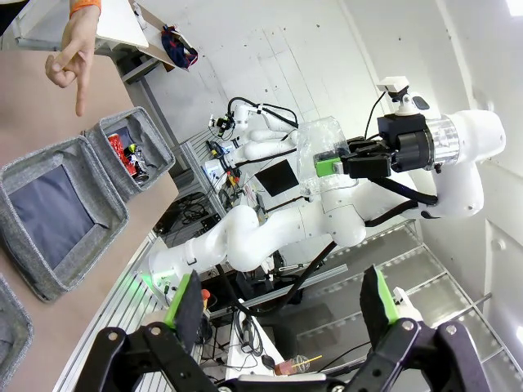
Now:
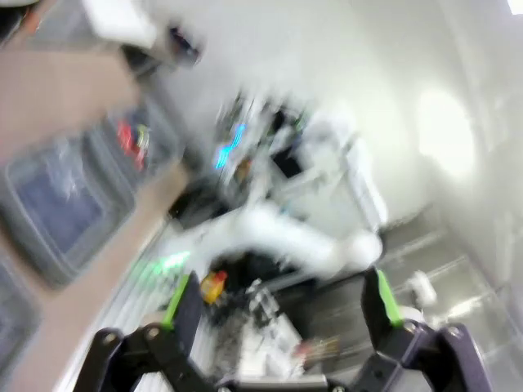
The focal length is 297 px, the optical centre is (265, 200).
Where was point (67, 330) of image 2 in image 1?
[60, 341]
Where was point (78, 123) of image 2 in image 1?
[71, 133]
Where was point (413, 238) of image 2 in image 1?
[396, 253]
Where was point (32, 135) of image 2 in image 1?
[27, 144]
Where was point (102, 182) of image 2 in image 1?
[95, 194]
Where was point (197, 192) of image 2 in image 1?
[183, 203]
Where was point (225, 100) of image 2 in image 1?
[212, 111]
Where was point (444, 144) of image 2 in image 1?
hidden
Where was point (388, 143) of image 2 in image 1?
hidden
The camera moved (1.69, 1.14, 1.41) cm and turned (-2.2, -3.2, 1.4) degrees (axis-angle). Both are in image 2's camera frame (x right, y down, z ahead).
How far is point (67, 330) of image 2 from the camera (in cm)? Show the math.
Same point in image 1: (60, 341)
Lens distortion: too large to triangulate
Depth ≈ 38.2 cm
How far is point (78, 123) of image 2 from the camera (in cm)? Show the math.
Same point in image 1: (71, 133)
Lens distortion: too large to triangulate
Depth ≈ 60.6 cm
